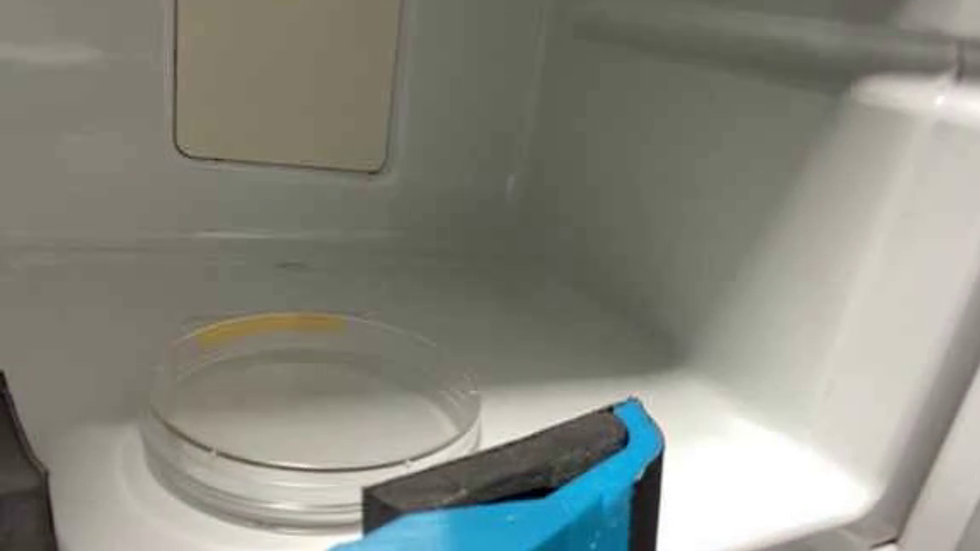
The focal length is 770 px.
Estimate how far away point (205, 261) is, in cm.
35.6
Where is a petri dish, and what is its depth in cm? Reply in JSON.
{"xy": [278, 413], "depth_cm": 23.7}
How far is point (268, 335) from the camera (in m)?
0.264
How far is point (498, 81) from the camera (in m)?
0.407
